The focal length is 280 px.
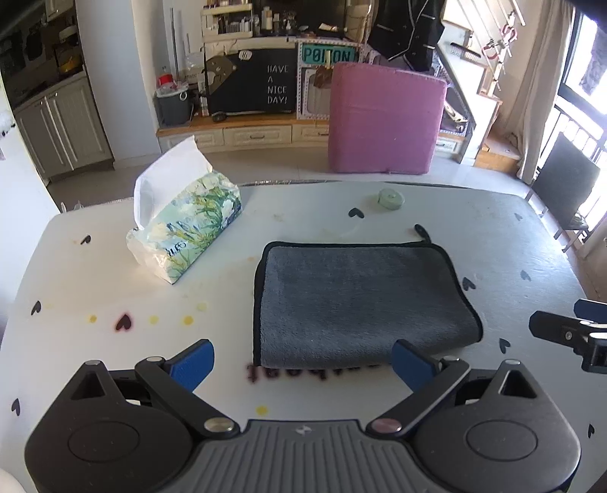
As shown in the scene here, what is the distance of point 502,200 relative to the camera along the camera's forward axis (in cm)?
54.8

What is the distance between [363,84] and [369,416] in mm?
1665

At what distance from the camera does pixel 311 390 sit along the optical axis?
12.03 inches

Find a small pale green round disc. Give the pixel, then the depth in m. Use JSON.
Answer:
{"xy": [391, 198], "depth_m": 0.488}

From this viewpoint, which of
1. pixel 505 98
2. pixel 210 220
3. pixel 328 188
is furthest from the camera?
pixel 505 98

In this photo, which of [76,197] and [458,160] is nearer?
[76,197]

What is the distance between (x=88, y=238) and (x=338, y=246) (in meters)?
0.462

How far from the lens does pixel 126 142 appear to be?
1.659 meters

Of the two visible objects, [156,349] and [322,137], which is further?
[322,137]

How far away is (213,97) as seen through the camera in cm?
160.2

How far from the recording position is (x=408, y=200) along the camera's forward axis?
20.07 inches

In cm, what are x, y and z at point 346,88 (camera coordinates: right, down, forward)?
(25.7, -107.6, 134.9)

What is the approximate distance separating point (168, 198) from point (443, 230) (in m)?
0.459

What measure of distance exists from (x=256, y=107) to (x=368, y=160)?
857 millimetres

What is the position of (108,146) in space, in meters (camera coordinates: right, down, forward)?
(-1.518, -1.019, 1.665)

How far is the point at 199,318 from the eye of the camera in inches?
13.82

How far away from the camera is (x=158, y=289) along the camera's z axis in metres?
0.371

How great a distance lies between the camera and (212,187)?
39.0 centimetres
